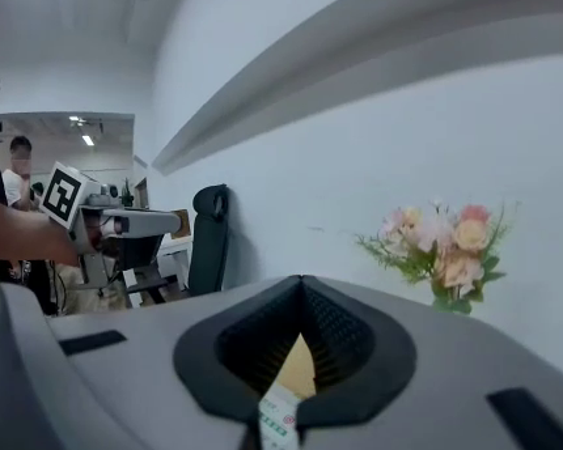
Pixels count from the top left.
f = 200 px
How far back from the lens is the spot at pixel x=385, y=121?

0.37 metres

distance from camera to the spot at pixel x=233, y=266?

1.13 metres

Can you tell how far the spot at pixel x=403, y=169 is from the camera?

0.37 metres

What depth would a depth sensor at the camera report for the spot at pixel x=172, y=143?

1.25 metres

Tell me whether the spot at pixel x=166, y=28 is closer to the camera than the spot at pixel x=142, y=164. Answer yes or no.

yes

